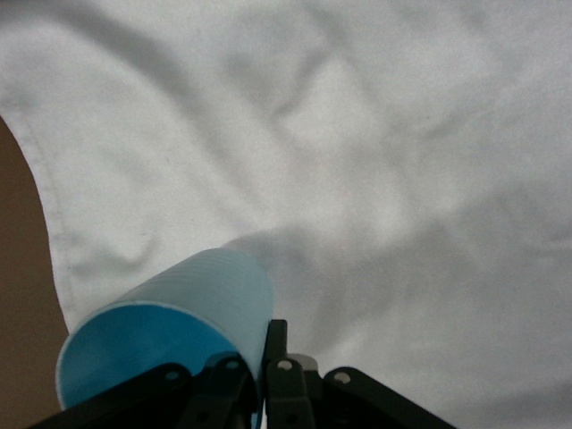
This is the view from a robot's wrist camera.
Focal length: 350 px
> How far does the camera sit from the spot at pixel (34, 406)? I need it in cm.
22.6 cm.
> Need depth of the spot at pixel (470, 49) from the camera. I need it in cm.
20.4 cm.
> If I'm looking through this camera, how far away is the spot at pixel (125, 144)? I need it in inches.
8.5 in.
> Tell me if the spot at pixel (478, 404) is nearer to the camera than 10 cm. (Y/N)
N.
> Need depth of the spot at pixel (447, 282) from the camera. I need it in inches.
8.1 in.
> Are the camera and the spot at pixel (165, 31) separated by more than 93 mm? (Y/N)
Y.
